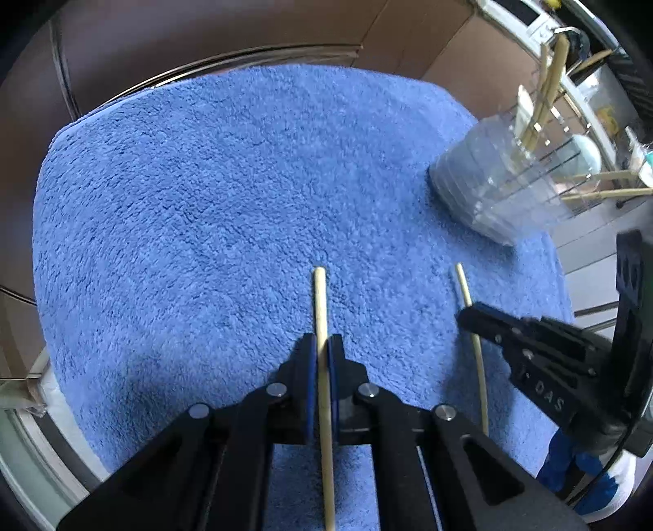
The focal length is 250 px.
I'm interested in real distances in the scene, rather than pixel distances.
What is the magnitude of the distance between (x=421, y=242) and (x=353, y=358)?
9.9 cm

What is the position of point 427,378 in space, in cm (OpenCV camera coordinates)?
(6.9, 6.8, 14.4)

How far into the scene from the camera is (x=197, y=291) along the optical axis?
11.3cm

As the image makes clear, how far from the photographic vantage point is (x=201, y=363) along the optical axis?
0.104 metres

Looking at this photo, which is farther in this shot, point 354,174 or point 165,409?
point 354,174

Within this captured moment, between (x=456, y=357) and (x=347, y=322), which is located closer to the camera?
(x=347, y=322)

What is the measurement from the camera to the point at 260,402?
0.241ft

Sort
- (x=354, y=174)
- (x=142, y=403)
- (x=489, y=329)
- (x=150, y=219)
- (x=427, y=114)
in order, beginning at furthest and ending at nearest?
(x=427, y=114) → (x=354, y=174) → (x=489, y=329) → (x=150, y=219) → (x=142, y=403)

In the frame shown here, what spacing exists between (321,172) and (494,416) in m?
0.247

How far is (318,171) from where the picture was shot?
160mm

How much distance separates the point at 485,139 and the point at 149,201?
8.84 inches

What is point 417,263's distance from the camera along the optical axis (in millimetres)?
167

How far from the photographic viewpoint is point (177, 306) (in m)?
0.107

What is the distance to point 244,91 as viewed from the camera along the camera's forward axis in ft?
0.530

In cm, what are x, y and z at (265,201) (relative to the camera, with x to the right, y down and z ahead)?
(-3.4, -4.3, 14.0)

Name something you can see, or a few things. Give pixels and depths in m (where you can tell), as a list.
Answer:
- clear holder (482, 192)
- blue fluffy towel (184, 196): 0.122 m

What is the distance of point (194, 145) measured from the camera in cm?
13.3

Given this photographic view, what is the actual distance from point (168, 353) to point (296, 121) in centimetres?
17.9
